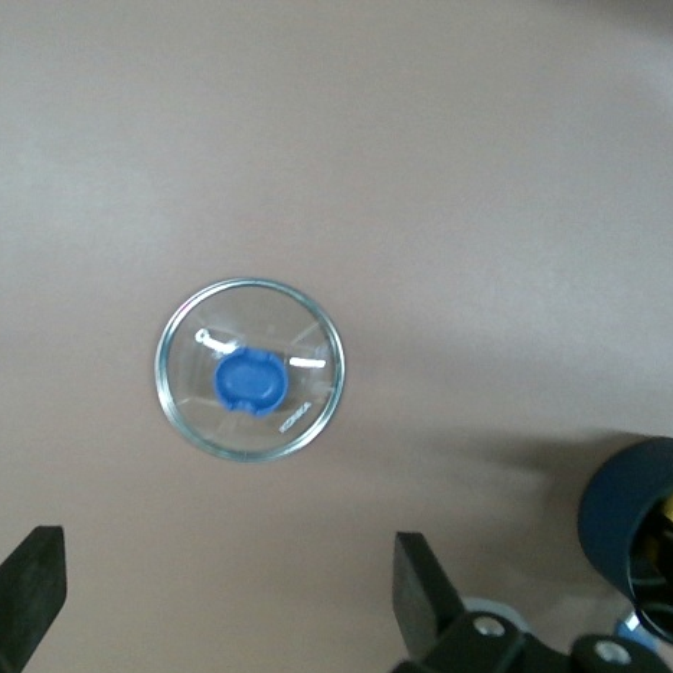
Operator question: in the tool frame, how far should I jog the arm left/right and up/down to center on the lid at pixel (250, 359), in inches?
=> Left: 0.1 in, up: 1.1 in.
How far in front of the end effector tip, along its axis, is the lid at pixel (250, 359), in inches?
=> Approx. 12.1 in.
